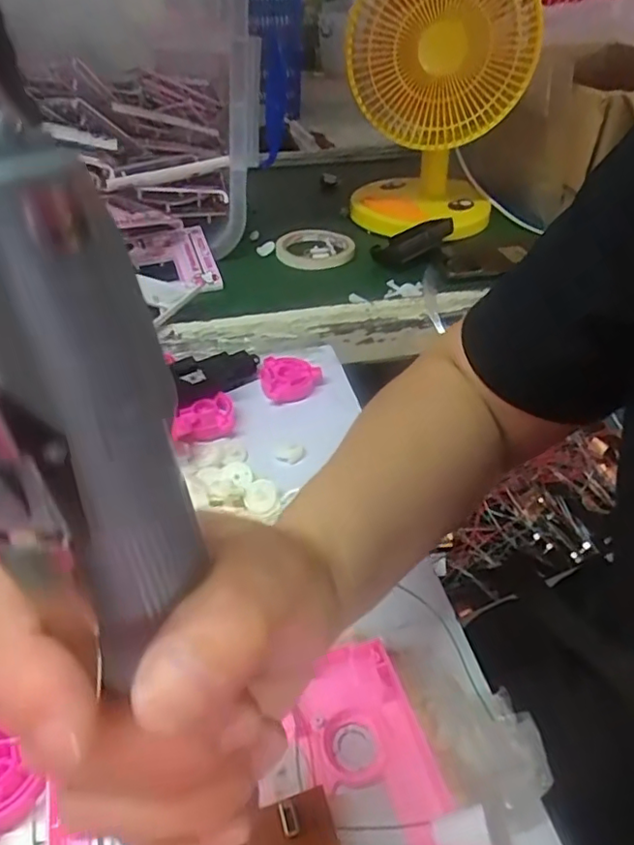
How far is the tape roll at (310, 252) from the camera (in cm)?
77.0
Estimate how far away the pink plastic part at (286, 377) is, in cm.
54.3
